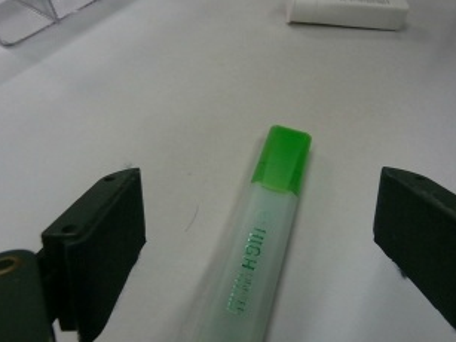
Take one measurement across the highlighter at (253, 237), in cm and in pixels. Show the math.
Real span ≈ 2.4 cm
Edge pixels: (232, 230), (284, 249)
Span in pixels = √((284 − 232)² + (249 − 230)²) = 55 px
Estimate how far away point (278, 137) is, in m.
0.169
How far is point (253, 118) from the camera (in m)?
0.196
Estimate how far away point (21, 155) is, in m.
0.175
